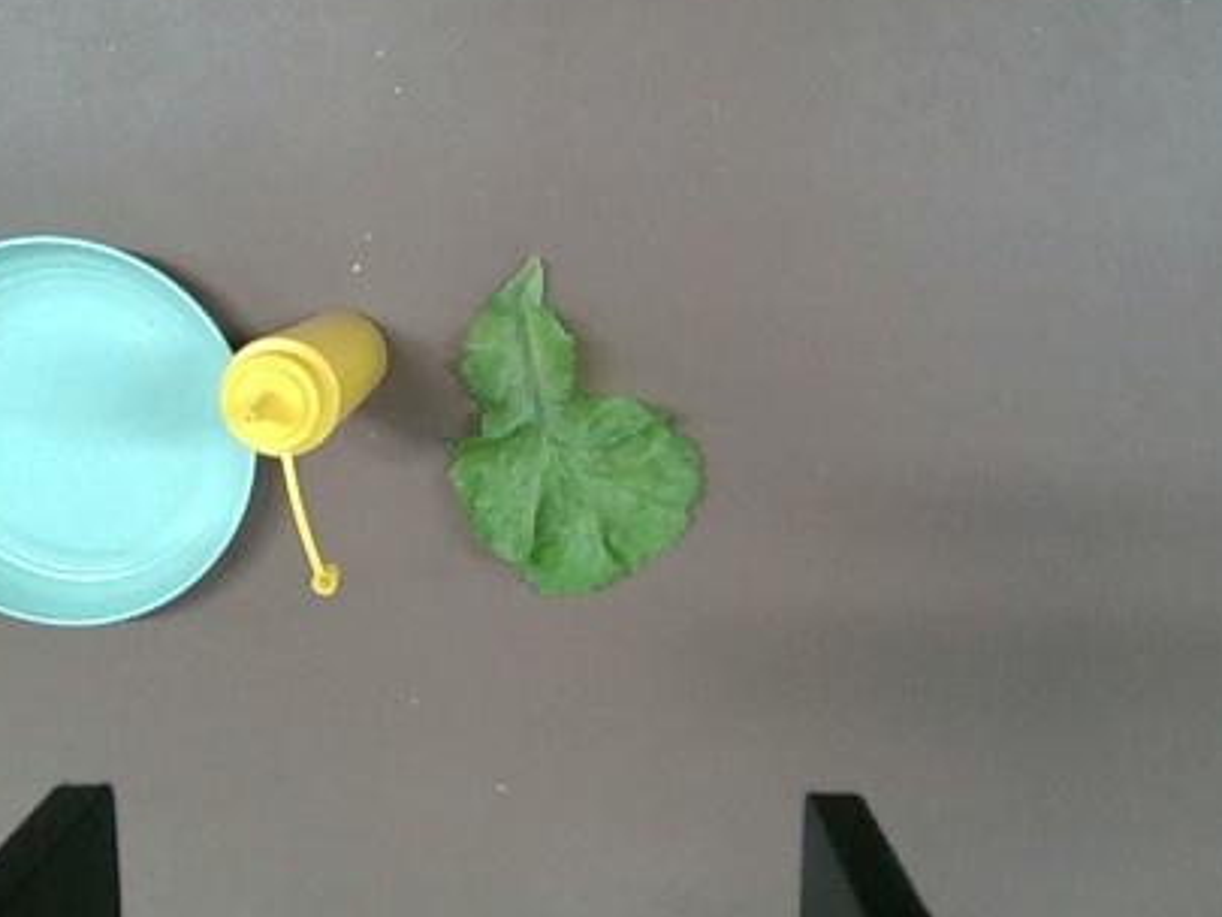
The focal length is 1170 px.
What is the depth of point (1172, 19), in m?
0.563
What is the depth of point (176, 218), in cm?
58.6
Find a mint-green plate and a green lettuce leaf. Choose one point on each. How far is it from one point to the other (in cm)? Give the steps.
Mint-green plate: at (61, 466), depth ≈ 60.2 cm
Green lettuce leaf: at (577, 487), depth ≈ 59.7 cm
Offset in the image plane ≈ 26.7 cm
Depth offset = 60.2 - 59.7 = 0.5 cm
Straight-line distance = sqrt(offset in the image plane^2 + depth offset^2) = sqrt(26.7^2 + 0.5^2) = 26.7 cm
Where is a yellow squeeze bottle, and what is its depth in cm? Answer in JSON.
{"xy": [294, 387], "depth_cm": 44.6}
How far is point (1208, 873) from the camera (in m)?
0.639
